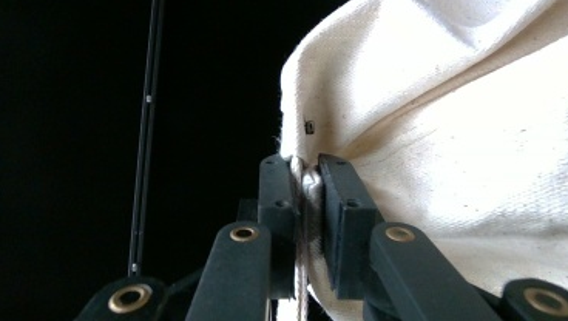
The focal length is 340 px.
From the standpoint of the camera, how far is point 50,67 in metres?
0.993

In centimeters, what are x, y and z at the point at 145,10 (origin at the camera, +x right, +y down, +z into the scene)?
(-45.9, -50.0, 109.5)

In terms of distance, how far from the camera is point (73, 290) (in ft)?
3.301

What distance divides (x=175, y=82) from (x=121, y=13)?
273 millimetres

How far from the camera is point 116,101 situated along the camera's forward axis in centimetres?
105.3

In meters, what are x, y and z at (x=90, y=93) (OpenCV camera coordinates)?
(-0.608, -0.211, 1.029)

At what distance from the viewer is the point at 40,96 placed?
984 mm

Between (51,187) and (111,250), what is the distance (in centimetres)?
26.4

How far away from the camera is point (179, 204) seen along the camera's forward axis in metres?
1.124

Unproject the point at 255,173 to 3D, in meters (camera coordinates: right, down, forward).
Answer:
(-0.106, 0.048, 1.242)

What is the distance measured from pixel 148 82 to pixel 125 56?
0.110 m

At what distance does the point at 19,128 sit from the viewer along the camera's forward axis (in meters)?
0.965

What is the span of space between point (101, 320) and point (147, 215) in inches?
44.05

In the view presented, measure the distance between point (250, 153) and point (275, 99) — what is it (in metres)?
0.232

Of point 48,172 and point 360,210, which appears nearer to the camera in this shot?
point 360,210

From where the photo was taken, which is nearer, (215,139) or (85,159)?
(85,159)

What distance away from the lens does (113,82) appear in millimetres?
1051

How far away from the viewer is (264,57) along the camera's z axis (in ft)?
4.192

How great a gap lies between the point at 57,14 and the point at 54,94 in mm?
249

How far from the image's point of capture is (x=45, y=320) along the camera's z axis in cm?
98.2
